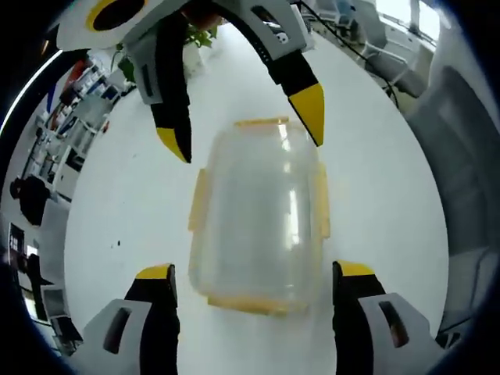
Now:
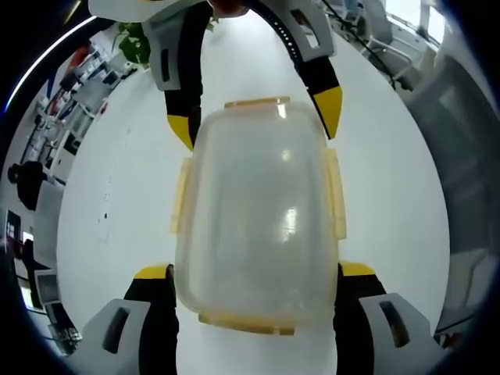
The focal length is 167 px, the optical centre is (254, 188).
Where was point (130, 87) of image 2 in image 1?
[131, 104]
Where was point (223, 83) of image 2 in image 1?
[227, 109]
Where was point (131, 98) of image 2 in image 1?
[133, 119]
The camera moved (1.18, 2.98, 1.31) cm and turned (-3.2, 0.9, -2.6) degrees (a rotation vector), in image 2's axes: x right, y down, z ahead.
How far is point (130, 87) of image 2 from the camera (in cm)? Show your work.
Match in image 1: (131, 104)
Lens distortion: too large to triangulate
Depth: about 46.7 cm
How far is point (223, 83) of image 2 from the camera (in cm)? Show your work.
Match in image 1: (227, 109)
Lens distortion: too large to triangulate
Depth: about 27.7 cm
